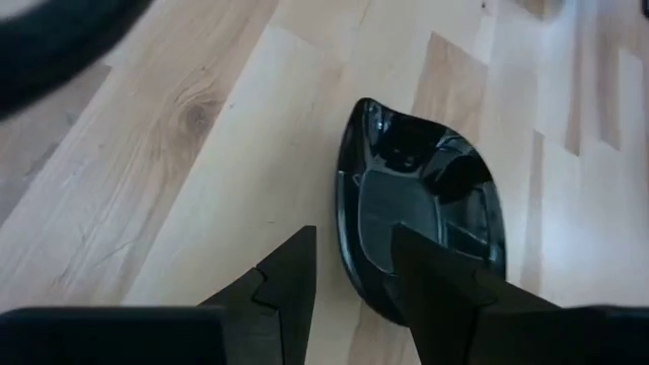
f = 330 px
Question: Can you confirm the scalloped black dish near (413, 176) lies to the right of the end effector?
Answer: yep

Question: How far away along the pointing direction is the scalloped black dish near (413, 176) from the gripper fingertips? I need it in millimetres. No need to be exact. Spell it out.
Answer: fifty-two millimetres

